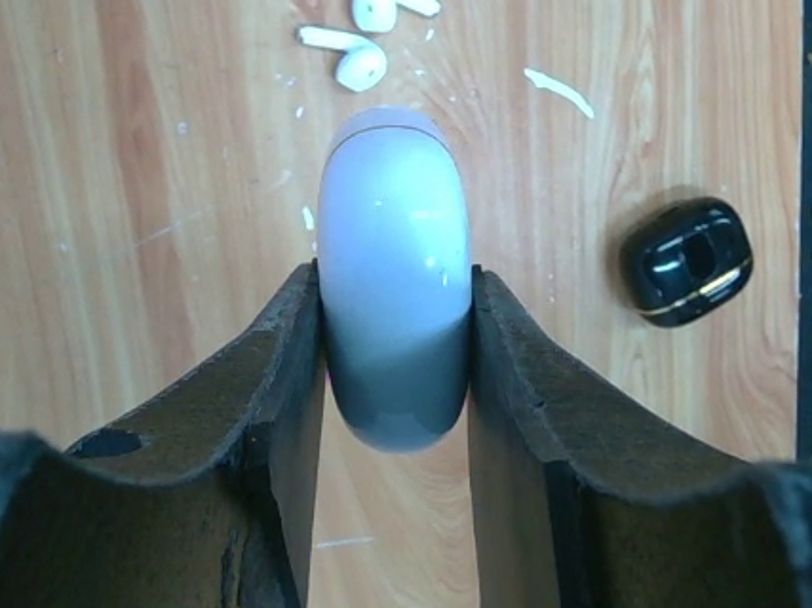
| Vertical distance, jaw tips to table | 15.1 cm. |
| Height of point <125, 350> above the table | 0.0 cm. |
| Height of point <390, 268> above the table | 18.3 cm. |
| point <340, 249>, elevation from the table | 17.9 cm. |
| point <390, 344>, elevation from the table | 18.3 cm. |
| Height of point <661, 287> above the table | 2.0 cm. |
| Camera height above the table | 29.0 cm. |
